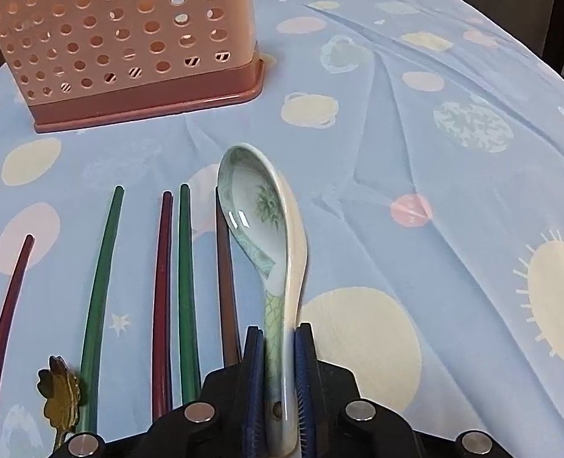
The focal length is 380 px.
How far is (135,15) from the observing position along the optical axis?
0.183m

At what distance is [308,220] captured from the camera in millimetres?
161

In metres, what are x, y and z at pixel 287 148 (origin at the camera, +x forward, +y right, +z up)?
(0.194, 0.003, 0.042)

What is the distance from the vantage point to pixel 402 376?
0.114 metres

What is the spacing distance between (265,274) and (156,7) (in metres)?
0.163

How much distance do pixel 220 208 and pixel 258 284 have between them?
0.044 m

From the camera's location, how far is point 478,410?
10.2 centimetres

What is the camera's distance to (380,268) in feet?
0.465

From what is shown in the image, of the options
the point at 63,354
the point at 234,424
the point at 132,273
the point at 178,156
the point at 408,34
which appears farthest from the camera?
the point at 408,34

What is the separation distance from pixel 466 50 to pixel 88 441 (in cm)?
35.1

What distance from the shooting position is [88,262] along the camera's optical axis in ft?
0.512

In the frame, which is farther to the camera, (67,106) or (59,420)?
(67,106)

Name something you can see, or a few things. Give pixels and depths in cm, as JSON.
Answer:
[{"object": "pink utensil holder", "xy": [123, 20], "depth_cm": 18.4}, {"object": "ceramic spoon", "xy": [264, 227], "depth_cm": 15.3}, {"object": "tablecloth", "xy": [461, 264], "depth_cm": 14.0}]

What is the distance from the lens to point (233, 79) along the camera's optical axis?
224 millimetres

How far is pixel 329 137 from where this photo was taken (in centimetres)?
19.7

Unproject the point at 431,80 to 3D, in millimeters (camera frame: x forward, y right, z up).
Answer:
(236, 104, 105)

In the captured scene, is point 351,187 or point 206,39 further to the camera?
point 206,39

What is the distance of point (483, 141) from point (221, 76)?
161 millimetres
